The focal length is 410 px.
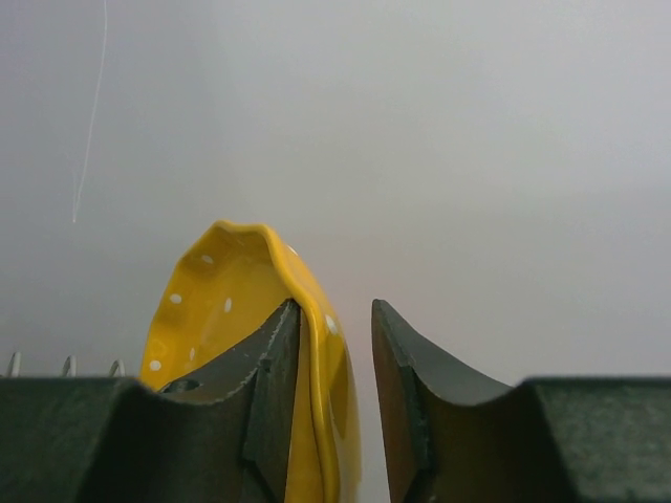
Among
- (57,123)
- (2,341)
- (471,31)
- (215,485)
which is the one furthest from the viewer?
(2,341)

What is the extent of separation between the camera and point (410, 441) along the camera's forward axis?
0.08 meters

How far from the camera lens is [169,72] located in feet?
1.16

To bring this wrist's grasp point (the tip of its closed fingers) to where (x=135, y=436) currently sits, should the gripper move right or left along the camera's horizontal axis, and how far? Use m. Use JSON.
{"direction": "left", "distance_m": 0.018}

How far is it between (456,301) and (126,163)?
1.066ft

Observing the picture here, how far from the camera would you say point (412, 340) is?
0.10 meters

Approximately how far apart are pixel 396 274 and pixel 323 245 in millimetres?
68

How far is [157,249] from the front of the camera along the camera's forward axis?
39.5 cm

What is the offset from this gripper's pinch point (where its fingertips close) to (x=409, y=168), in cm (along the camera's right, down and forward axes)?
(5.8, -9.0, 18.3)

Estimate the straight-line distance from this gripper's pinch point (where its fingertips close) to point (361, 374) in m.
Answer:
0.25

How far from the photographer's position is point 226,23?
33.5cm

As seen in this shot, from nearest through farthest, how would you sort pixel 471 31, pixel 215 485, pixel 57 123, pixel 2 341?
pixel 215 485 → pixel 471 31 → pixel 57 123 → pixel 2 341

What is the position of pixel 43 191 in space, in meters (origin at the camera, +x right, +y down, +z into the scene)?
(-0.298, -0.065, 0.408)

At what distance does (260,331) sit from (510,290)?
0.911 feet

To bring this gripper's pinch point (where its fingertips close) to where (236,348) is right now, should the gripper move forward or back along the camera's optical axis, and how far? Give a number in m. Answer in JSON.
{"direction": "back", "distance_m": 0.051}

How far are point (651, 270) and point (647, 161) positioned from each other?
0.08 meters

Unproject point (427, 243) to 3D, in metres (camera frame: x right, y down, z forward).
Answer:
(0.073, -0.010, 0.341)

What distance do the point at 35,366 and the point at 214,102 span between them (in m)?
0.38

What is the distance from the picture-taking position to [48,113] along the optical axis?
15.22 inches

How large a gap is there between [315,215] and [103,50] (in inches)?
9.44

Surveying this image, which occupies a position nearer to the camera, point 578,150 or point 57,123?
point 578,150

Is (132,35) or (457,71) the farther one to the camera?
(132,35)

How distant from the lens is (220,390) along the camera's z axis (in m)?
0.07

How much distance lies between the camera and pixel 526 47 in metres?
0.30

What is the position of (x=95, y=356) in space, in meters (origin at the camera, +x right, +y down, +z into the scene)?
(-0.267, 0.110, 0.445)

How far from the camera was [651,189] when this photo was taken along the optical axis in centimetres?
30.6

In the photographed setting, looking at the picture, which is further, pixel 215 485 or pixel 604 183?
pixel 604 183
